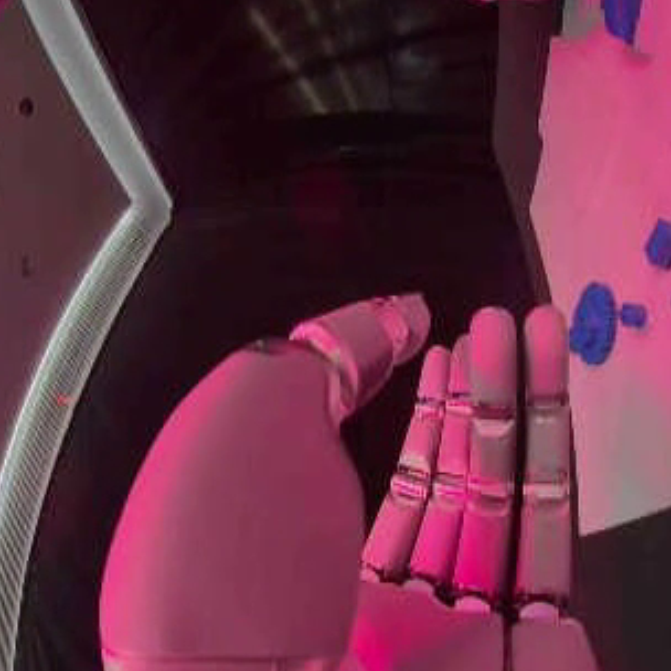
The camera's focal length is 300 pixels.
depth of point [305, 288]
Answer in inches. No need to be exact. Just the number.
35

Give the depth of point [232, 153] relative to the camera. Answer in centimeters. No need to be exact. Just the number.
135

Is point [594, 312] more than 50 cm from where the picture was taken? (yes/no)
No

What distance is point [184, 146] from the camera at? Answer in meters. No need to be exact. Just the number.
1.47

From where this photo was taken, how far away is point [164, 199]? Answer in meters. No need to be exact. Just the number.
1.63

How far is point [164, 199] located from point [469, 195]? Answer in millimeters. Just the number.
1661

